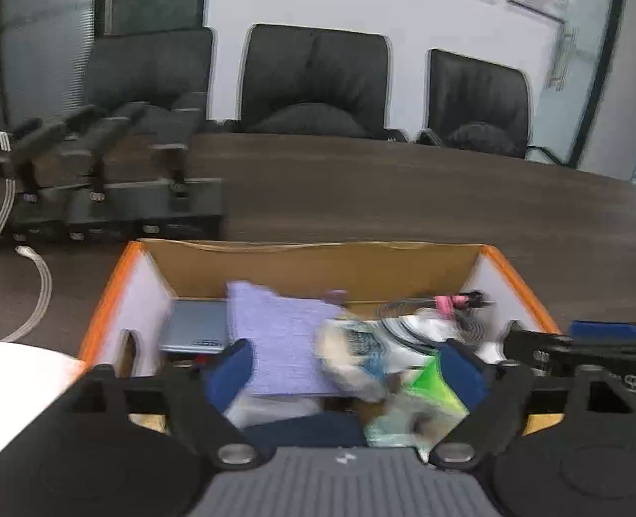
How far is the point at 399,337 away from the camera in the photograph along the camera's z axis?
0.871ft

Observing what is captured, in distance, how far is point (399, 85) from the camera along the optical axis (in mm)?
2446

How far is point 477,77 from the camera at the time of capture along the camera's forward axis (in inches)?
48.78

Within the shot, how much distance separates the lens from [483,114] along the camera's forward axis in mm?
1291

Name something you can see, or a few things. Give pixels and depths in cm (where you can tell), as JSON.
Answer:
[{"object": "cardboard box", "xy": [300, 249], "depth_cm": 31.3}, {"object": "lilac cloth", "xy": [280, 341], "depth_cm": 24.8}, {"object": "blurred blue-and-cream pouch", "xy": [354, 351], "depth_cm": 23.3}, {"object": "white cable", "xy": [45, 296]}, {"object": "green packet", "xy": [429, 381]}]

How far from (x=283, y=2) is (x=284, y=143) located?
203.0cm

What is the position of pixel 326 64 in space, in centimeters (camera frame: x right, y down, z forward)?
(1.9, -61.0, 106.6)

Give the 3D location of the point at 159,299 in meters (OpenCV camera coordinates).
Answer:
(-0.133, 0.034, 0.293)

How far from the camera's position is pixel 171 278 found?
1.038ft

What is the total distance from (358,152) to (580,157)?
320.8 centimetres

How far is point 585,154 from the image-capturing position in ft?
8.94

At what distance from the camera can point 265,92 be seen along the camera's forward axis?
1.08 m

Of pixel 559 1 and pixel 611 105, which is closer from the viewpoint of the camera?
pixel 559 1

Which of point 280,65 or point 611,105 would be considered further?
point 611,105

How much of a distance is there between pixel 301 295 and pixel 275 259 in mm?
46

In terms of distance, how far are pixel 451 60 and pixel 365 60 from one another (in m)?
0.39

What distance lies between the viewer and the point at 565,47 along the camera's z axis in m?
2.14

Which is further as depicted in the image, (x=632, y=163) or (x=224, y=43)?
(x=632, y=163)
